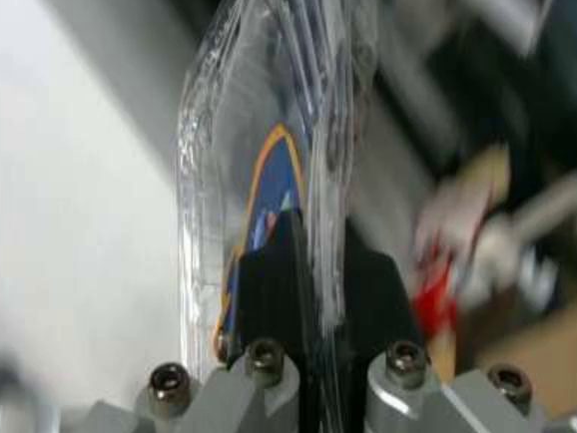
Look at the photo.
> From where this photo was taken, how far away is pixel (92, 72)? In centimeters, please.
About 67.3 centimeters.
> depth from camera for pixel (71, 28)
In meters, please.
Depth: 0.655 meters.
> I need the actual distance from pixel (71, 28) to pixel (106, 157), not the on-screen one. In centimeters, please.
15.7 centimeters
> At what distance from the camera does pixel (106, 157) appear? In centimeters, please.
Around 74.6 centimeters.
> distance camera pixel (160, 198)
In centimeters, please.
Roughly 74.4 centimeters from the viewpoint.
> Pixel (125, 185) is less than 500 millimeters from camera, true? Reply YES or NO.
NO.
